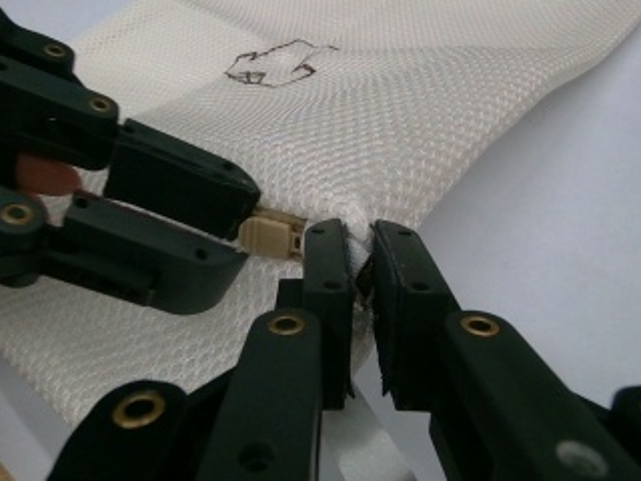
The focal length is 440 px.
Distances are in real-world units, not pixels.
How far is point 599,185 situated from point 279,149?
14.4 centimetres

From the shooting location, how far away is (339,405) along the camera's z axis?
7.8 cm

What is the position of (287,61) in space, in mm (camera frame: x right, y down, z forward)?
(-19, -104, 252)

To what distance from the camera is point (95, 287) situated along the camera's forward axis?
8.6cm

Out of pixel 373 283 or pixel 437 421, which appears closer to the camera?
pixel 437 421

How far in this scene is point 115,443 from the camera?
0.169 ft

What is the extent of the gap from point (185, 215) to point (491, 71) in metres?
0.134

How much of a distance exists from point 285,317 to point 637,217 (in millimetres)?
169

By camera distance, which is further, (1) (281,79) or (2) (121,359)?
(1) (281,79)

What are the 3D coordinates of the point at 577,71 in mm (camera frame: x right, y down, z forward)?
(119, -78, 200)

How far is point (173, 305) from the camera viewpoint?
9.2 cm

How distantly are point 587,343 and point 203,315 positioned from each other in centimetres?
12.5

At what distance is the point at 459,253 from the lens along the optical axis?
6.65 inches

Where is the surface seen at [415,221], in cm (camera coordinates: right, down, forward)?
(2.6, -0.5, 11.8)

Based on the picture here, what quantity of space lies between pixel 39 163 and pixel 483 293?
150 millimetres

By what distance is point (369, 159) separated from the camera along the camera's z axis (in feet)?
0.393

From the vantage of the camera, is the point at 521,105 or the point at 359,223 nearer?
the point at 359,223

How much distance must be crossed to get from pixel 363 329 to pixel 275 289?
0.027 metres

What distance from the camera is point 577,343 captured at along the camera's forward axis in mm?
144

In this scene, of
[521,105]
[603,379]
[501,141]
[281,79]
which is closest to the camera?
[603,379]

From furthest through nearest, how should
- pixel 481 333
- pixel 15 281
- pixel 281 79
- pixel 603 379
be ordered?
pixel 281 79 > pixel 603 379 > pixel 15 281 > pixel 481 333

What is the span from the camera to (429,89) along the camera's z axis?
0.166 m

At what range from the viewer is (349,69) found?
0.772ft
